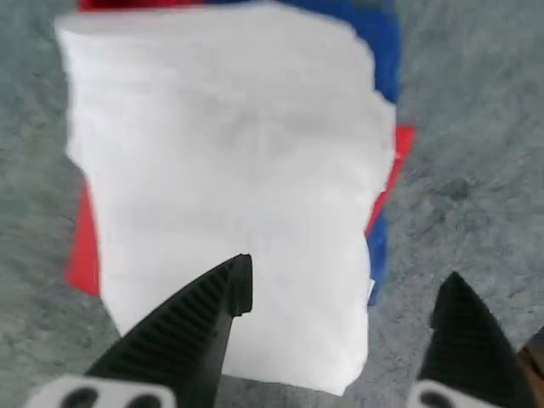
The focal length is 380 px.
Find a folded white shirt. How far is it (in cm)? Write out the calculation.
Position in the image: (230, 178)
Endpoints: (90, 197), (384, 197)
Size in the image = 384 - 90 = 294 px
True size: about 14.7 cm
Depth = focal length * true size / size in the image = 380 * 14.7 / 294 = 19.0 cm
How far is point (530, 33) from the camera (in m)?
0.202
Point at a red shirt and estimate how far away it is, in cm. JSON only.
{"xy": [82, 246], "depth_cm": 21.3}
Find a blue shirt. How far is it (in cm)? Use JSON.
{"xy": [378, 52], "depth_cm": 19.7}
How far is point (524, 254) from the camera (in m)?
0.233
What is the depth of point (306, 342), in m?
0.182
